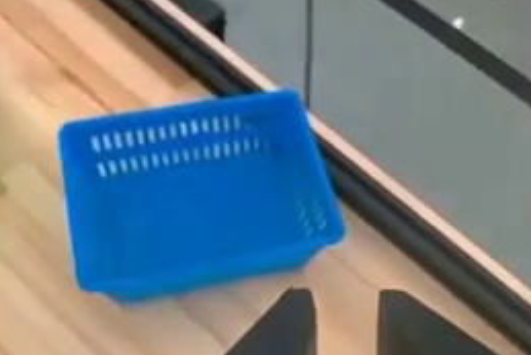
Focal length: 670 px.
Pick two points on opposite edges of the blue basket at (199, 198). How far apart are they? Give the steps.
Actual size ≈ 15.2 cm
Edges: (68, 216), (325, 173)
Apparent size = sqrt((325 - 68)^2 + (216 - 173)^2) = 261 px
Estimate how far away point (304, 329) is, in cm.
8.7
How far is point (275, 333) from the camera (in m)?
0.085
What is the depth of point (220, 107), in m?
0.428
